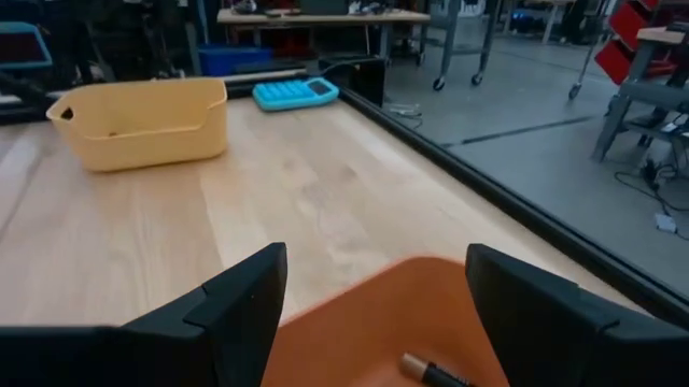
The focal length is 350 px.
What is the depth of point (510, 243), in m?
0.35
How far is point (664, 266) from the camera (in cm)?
157.2
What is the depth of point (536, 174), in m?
2.30
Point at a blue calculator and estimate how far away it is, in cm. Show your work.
Pixel: (297, 92)
Edge pixels: (254, 98), (338, 89)
Size in pixels = sqrt((338 - 254)**2 + (98 - 89)**2) = 84 px
Real size ~ 16.5 cm
Distance = focal length * real size / size in pixels = 350 * 16.5 / 84 = 68.8 cm
